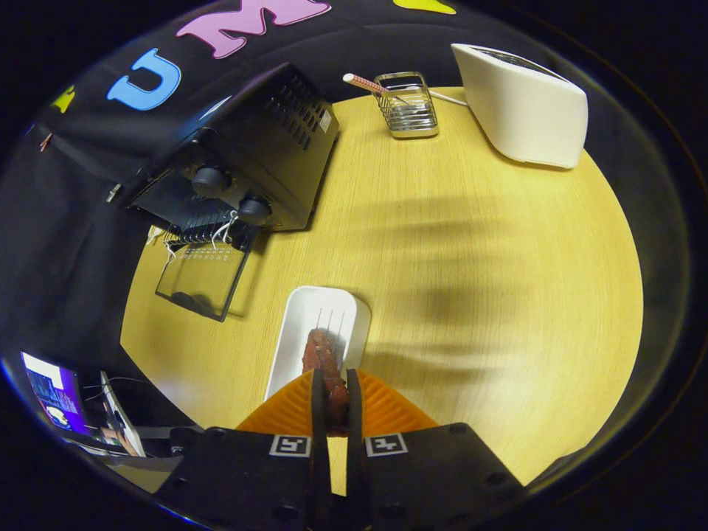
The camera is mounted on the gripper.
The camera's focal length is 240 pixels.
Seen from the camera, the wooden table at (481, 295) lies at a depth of 194 mm.
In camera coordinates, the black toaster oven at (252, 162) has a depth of 189 mm.
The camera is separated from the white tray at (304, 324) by 227 mm.
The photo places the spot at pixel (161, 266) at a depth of 463 mm.
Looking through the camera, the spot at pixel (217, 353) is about 285 mm away.
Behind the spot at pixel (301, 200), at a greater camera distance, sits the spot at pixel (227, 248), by 92 mm.
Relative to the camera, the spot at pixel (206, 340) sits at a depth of 304 mm.
